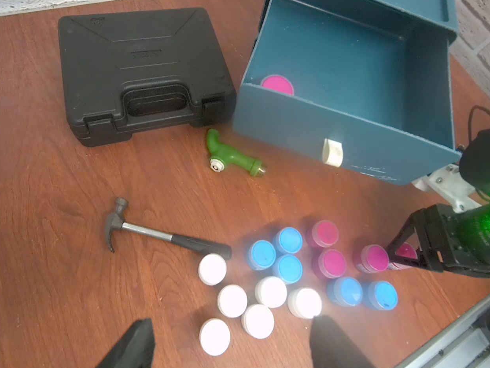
**how much do we shift the wrist sideways to center the fingers on the small hammer
I need it in m. A rough figure will do. Use a full sentence.**
The left/right gap between the gripper fingers and the small hammer measures 0.09 meters to the left.

**I'm trying to aim at the closed black case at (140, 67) — tell me the sideways and up/down shift. I need it in m. A rough figure will do. Use a full sentence.**
The end effector points straight at the closed black case after shifting 0.14 meters to the left and 0.05 meters up.

**how much further does the gripper need to advance to be level with the small hammer
I need it in m. A rough figure will do. Use a full sentence.**
The forward offset of the small hammer from the gripper's fingertips along the gripper's axis is 0.22 meters.

**Which is nearer to the fingertips of the gripper, the white cans or the green tap-shaped toy? Use a full sentence.**
Of the two candidates, the white cans and the green tap-shaped toy, the one nearest the TCP is the white cans.

**Along the approach direction, how far must the gripper still advance to reach the closed black case (m)? A rough figure will do. Use a full sentence.**
Along the tool axis, the closed black case sits beyond the tool tip by 0.35 meters.

